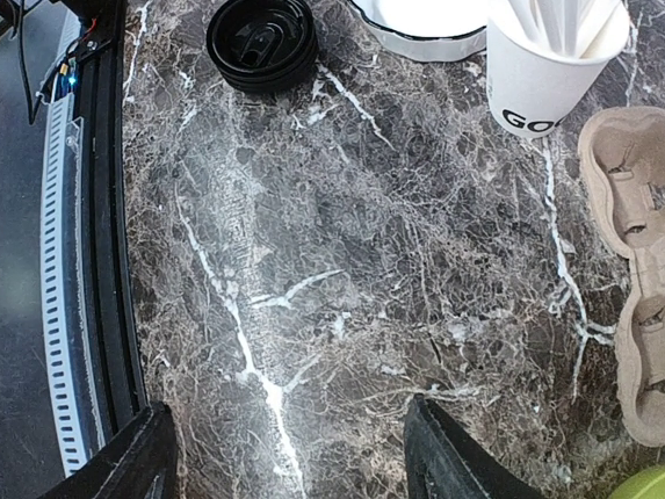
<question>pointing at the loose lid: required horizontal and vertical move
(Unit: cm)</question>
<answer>left: 2.4; up: 9.3</answer>
